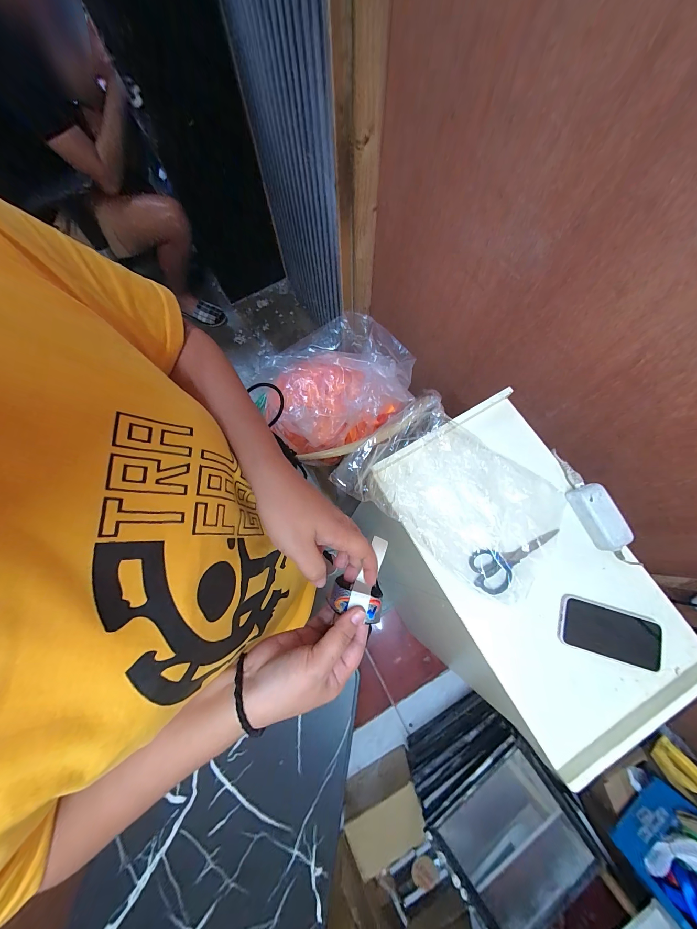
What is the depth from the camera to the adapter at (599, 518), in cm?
48.4
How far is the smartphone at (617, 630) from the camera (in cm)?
45.9
